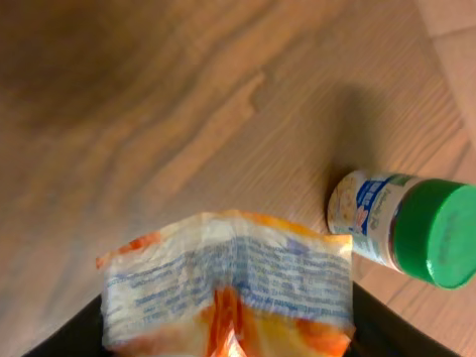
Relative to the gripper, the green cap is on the right.
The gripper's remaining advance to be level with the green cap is 96 mm.
